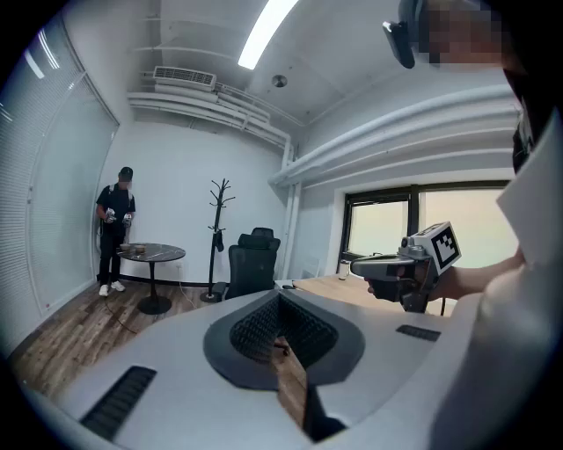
The camera's distance to the surface at (181, 177) comes out to 5.5 feet.
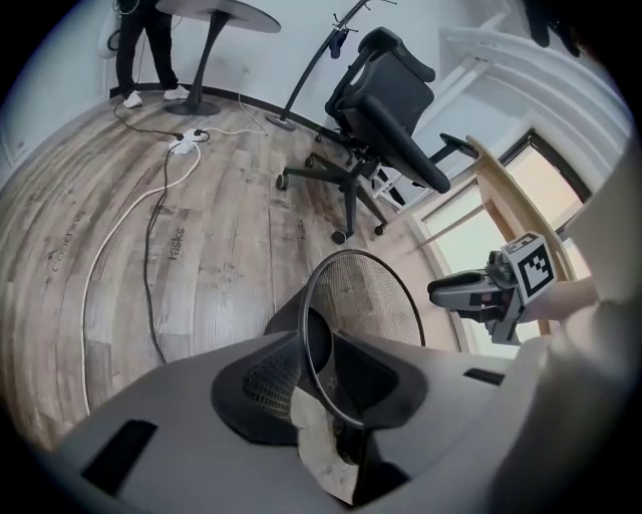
The camera's distance to the surface at (355, 139) comes out to 2.1 feet.
